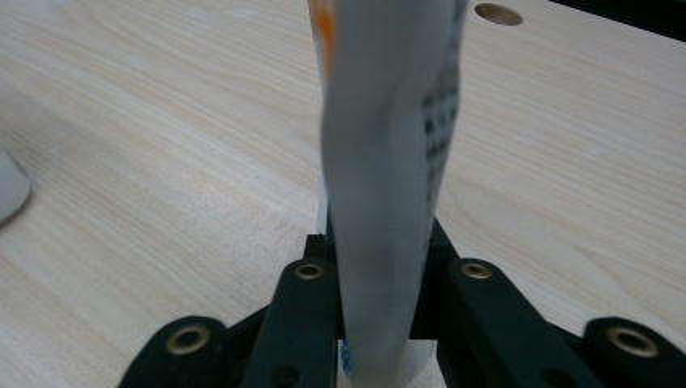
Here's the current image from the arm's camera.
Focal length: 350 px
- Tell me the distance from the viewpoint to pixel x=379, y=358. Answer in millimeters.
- Around 77 mm.
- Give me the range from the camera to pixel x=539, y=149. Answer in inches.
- The camera is 8.7 in from pixel x=539, y=149.
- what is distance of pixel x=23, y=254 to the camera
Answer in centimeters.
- It's roughly 14.5 cm from the lens.
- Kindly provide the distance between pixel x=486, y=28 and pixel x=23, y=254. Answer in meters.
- About 0.373 m, straight-line.
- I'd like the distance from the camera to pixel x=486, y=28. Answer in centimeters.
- Around 33.0 cm.
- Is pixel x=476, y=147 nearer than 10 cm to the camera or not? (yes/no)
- No.
